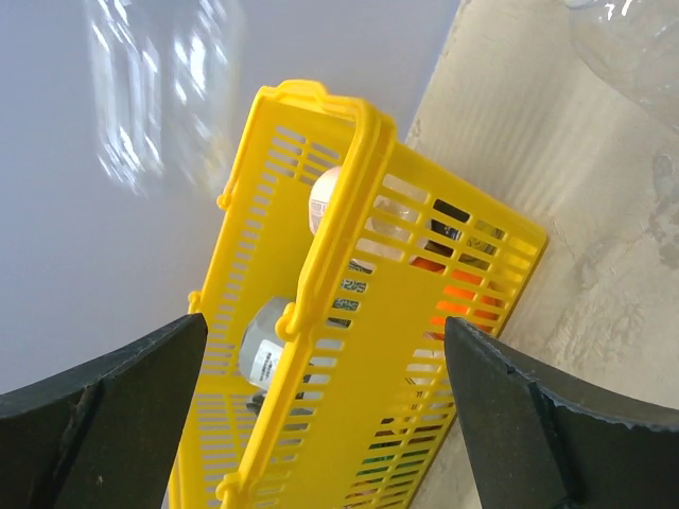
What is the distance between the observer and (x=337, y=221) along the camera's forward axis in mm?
256

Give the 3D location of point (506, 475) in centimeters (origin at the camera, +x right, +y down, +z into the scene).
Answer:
(3.7, 5.0, 9.4)

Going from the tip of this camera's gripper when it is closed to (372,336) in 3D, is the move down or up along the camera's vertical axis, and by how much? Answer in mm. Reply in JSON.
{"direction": "down", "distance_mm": 37}

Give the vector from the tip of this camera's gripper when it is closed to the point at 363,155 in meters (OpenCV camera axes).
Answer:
(0.018, -0.085, 0.097)

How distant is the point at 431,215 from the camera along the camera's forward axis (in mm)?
301

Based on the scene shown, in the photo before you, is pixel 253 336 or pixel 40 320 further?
pixel 40 320

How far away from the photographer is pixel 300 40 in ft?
1.777

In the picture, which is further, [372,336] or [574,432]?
[372,336]

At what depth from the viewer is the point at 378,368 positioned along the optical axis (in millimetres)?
345

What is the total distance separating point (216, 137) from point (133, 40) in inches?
5.49

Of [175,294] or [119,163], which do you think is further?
[175,294]

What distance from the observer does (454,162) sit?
1.742 ft

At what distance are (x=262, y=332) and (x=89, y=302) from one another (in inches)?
10.90

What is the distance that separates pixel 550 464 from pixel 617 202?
34.1 cm

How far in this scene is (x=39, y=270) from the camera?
522 mm

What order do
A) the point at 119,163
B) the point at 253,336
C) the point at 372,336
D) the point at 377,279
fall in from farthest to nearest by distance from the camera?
the point at 119,163 → the point at 253,336 → the point at 372,336 → the point at 377,279

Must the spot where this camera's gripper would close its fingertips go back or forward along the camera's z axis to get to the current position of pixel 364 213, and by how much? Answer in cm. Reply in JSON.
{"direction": "forward", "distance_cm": 11.4}

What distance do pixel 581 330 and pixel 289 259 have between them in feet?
1.228

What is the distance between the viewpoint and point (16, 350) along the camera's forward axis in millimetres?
546

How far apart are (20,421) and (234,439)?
1.698 feet

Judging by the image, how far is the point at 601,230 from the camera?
1.152ft

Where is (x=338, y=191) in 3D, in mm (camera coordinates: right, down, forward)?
(-4, -40, 251)

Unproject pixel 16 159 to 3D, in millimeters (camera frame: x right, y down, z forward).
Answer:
(-381, -113, 472)

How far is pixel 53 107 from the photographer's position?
467mm

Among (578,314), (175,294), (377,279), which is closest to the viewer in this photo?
(377,279)

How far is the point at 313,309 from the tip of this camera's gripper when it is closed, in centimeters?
12.4

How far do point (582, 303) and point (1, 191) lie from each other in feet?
2.065
